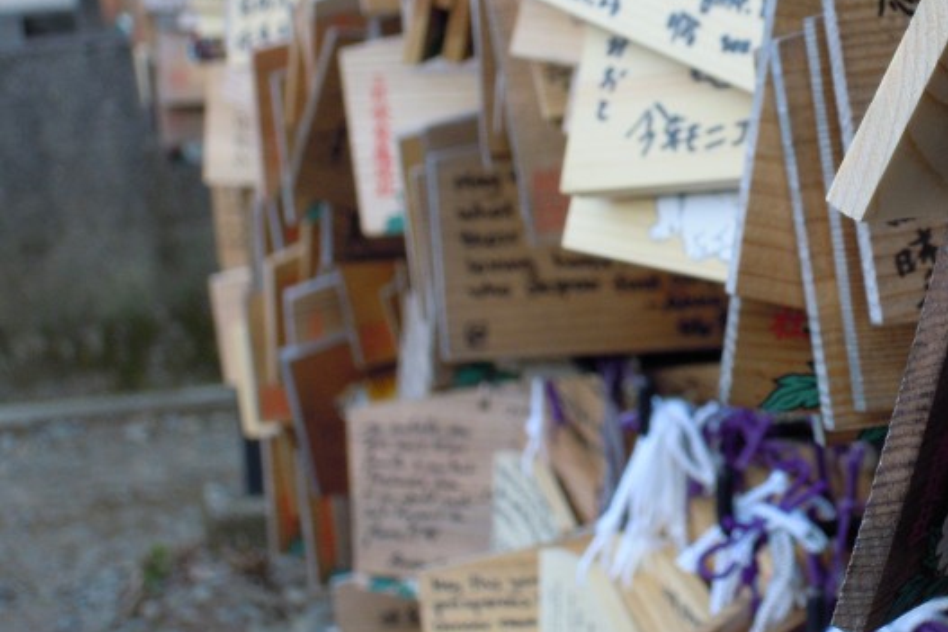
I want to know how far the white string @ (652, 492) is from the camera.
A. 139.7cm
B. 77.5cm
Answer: B
